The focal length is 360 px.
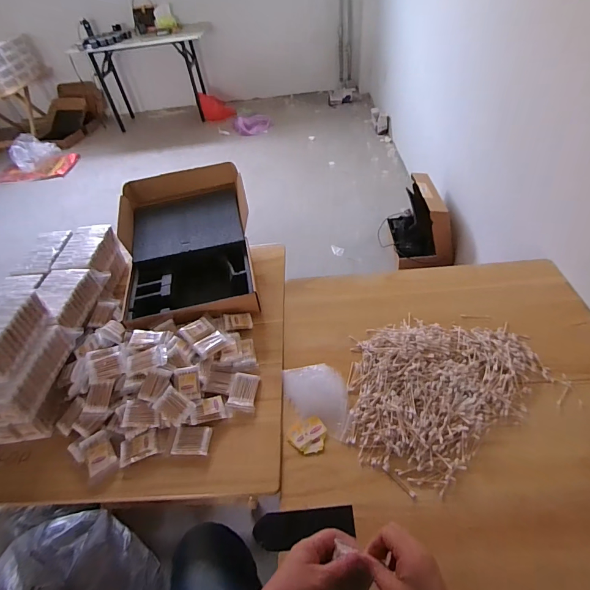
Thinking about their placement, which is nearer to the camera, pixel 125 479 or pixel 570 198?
pixel 125 479

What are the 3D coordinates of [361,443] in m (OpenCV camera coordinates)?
(0.137, 0.306, 0.743)

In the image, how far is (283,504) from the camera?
0.682m

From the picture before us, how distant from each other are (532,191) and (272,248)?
0.941m

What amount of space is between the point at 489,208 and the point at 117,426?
1567 millimetres

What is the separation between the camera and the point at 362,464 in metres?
0.719

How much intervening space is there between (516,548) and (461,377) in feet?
1.021

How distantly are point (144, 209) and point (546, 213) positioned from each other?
1345 millimetres

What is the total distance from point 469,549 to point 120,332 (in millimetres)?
876

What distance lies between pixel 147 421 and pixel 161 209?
0.724m

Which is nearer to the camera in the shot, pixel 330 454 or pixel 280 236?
pixel 330 454

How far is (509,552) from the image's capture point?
2.000 ft

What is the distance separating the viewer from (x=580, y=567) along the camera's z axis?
587 mm

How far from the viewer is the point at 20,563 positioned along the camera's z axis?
903mm

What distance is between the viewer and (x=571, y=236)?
109.0cm

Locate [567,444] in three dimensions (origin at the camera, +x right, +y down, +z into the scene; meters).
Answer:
(0.541, 0.298, 0.717)

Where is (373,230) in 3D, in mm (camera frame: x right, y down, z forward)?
(474, -389, 2173)

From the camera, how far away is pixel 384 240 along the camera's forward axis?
2.069 m

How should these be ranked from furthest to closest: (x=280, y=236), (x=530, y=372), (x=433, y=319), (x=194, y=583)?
(x=280, y=236) → (x=433, y=319) → (x=530, y=372) → (x=194, y=583)

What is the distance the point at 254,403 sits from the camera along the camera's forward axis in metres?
0.827

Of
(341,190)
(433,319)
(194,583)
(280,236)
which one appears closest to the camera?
(194,583)

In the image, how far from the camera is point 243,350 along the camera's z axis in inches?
35.71

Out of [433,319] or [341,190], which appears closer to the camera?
[433,319]
